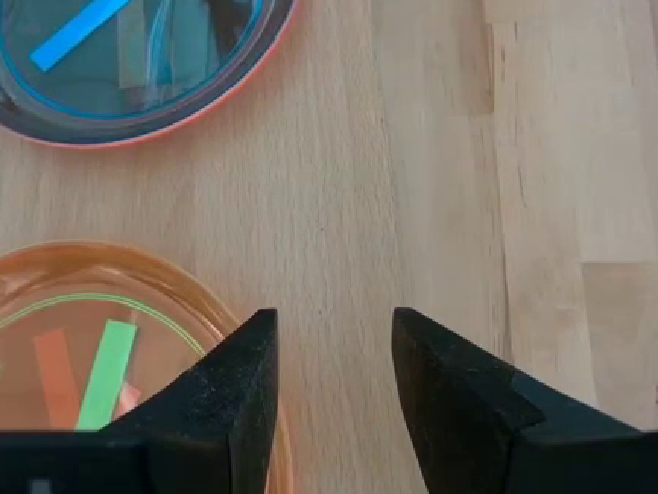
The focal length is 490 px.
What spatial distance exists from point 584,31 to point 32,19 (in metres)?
0.350

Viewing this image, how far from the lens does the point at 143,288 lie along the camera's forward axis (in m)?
0.171

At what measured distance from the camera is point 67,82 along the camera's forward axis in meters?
0.198

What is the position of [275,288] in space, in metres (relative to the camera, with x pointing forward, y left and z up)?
(0.173, 0.019, -0.014)

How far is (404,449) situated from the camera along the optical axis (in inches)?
6.35

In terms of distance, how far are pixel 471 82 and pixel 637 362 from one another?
20.8cm

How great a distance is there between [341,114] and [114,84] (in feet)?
0.311

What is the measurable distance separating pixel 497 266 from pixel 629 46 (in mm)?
186

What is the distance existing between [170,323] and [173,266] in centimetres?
2.0

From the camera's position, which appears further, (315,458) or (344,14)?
(344,14)

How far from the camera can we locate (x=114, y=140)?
0.180 m

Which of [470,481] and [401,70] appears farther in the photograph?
[401,70]

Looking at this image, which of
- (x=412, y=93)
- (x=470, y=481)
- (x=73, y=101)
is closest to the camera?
(x=470, y=481)

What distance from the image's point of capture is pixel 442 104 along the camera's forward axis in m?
0.351

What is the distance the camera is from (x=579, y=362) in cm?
30.8

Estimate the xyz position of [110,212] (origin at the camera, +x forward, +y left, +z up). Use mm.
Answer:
(182, 84, 13)

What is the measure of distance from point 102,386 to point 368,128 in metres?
0.133

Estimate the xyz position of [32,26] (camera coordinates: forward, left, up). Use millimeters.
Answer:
(204, 129, 96)

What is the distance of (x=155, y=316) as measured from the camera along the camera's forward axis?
0.556 ft

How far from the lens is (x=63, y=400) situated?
16.7 cm

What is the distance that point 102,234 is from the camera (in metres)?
0.180

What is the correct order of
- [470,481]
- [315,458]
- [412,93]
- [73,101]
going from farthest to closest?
[412,93] > [73,101] > [315,458] > [470,481]
